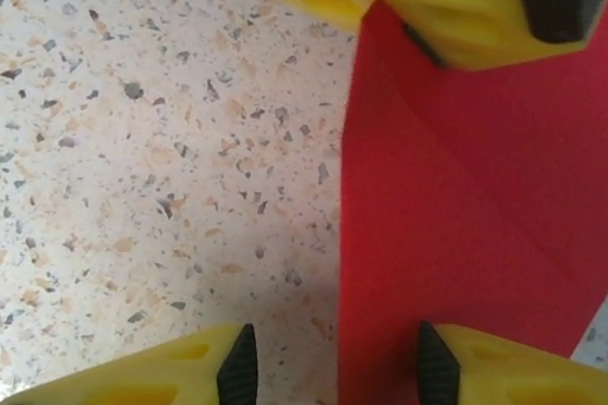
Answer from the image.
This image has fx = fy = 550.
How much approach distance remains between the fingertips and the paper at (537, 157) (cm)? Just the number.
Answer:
3.7
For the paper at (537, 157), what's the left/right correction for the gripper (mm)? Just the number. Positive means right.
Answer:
43
